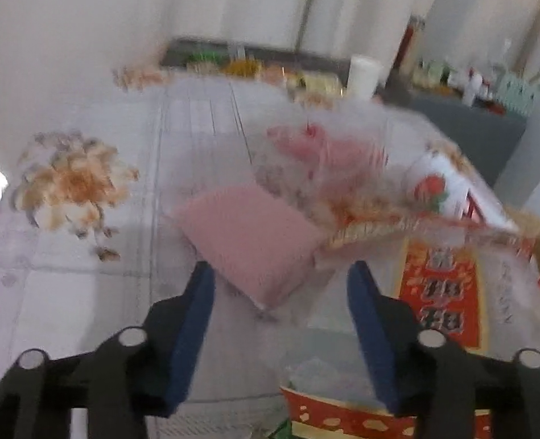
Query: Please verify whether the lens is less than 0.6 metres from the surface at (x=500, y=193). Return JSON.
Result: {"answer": false}
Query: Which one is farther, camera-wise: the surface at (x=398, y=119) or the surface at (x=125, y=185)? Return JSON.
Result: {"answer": "surface at (x=398, y=119)"}
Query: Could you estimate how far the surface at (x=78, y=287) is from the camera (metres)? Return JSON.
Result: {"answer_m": 0.215}
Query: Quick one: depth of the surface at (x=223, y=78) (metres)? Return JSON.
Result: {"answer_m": 0.517}
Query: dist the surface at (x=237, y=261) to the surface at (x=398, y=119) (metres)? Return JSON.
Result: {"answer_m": 0.423}
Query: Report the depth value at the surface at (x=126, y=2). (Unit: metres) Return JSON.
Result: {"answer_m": 0.678}
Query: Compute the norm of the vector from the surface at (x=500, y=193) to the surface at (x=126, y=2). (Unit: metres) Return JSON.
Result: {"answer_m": 1.513}
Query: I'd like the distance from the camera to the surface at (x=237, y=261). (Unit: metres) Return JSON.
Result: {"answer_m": 0.243}
